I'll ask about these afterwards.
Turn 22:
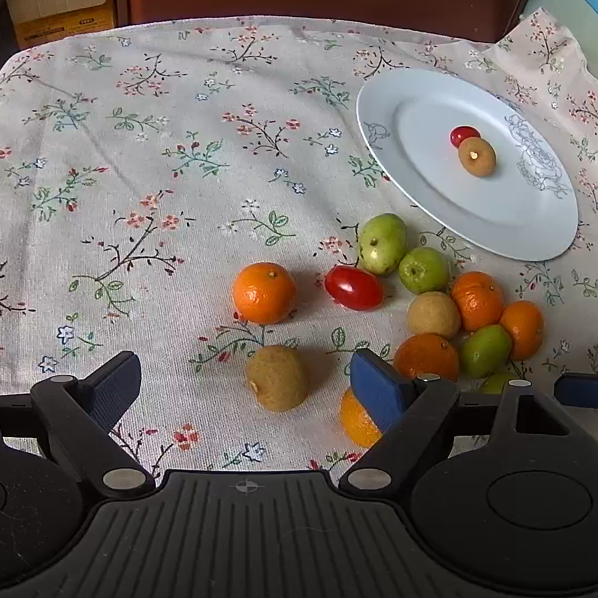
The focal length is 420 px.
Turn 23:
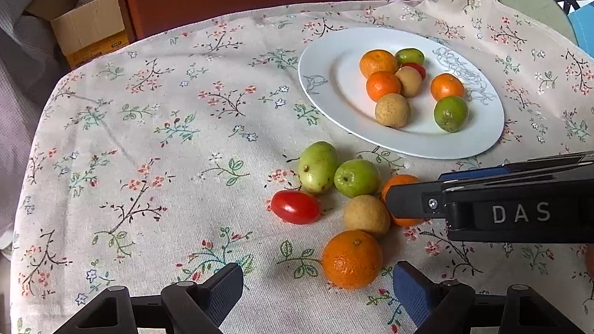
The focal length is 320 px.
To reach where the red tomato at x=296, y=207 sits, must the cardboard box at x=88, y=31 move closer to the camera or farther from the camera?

Closer

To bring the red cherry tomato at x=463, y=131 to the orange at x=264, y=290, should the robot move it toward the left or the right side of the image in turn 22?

Left

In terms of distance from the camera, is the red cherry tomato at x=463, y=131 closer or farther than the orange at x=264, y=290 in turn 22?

Farther

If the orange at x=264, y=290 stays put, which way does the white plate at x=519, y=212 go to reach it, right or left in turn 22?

Left

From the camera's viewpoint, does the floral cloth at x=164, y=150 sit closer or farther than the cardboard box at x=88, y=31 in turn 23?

Closer

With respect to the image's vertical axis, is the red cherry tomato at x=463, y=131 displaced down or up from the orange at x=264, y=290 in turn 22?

Up

